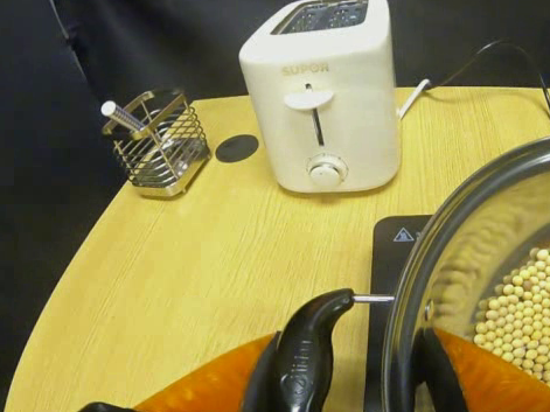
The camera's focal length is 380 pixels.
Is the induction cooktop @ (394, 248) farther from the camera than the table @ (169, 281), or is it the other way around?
the table
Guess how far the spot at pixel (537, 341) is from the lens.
15 centimetres
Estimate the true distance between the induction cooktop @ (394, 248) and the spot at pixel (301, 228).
10 centimetres
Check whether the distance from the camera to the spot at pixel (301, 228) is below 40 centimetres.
yes
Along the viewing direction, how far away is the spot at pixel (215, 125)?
48 centimetres
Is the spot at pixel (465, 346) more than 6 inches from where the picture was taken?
no
